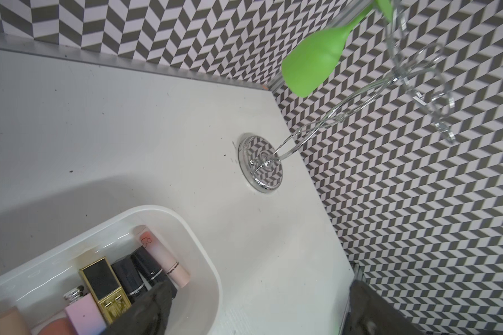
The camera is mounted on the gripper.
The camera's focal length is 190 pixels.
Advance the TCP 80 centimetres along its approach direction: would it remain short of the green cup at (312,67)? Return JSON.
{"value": false}
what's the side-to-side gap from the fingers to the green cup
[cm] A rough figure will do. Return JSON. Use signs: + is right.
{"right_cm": 11}
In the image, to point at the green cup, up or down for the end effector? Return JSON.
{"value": "up"}
